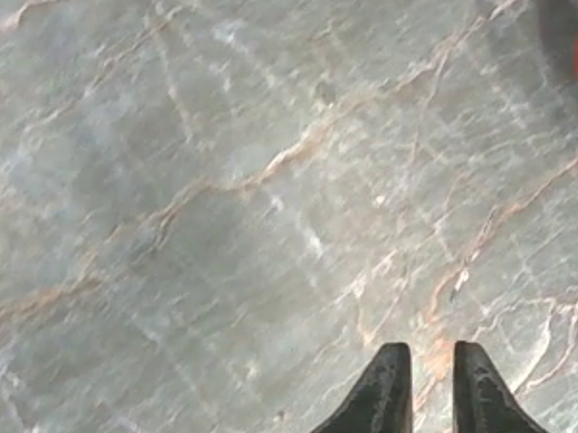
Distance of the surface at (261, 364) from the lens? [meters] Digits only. 0.215
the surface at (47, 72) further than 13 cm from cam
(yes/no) yes
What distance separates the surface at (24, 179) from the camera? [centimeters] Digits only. 19.5
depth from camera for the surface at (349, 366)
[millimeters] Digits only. 221
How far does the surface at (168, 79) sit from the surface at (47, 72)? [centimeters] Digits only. 2.5
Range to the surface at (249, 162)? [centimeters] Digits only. 20.6
